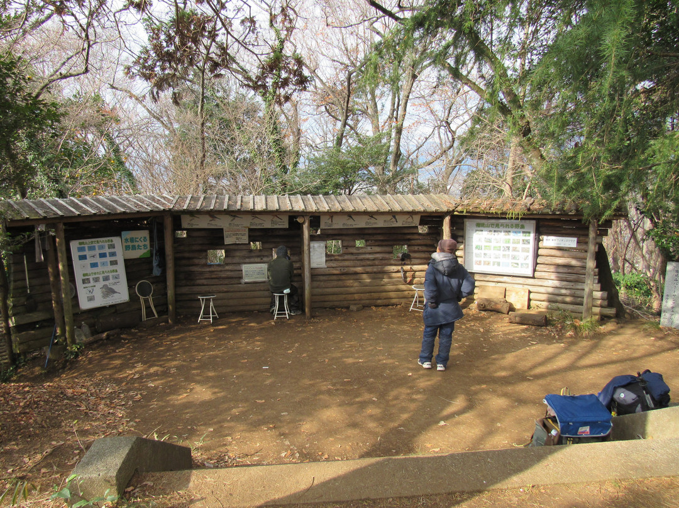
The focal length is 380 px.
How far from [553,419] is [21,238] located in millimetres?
8032

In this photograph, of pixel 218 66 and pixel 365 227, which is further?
pixel 365 227

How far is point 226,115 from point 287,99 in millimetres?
10793

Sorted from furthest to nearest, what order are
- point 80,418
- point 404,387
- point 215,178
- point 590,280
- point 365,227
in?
point 215,178 → point 365,227 → point 590,280 → point 404,387 → point 80,418

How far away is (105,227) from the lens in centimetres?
795

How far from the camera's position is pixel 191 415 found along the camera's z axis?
4844 mm

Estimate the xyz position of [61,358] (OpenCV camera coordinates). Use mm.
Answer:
(-4900, 1848, 6711)

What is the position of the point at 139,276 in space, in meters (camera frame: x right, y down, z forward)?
(-4.58, 0.51, 8.69)

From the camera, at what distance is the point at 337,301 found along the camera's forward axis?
10.1m

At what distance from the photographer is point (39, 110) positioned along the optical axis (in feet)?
19.1

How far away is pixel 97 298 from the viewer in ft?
24.7

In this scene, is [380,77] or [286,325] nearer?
[380,77]

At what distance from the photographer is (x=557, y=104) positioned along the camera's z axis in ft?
17.8

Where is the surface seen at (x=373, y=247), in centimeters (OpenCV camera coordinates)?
(91, -18, 1015)

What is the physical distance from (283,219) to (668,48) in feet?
24.1

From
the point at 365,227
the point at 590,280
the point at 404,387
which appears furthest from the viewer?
the point at 365,227

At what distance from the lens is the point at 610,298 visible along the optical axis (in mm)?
8617

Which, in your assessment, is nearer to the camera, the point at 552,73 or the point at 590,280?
the point at 552,73

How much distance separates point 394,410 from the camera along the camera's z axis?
4934mm

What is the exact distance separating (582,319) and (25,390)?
33.1ft

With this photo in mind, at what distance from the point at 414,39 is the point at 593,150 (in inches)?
135

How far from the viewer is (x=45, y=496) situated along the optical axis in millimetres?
2271

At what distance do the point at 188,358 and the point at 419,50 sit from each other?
684 centimetres
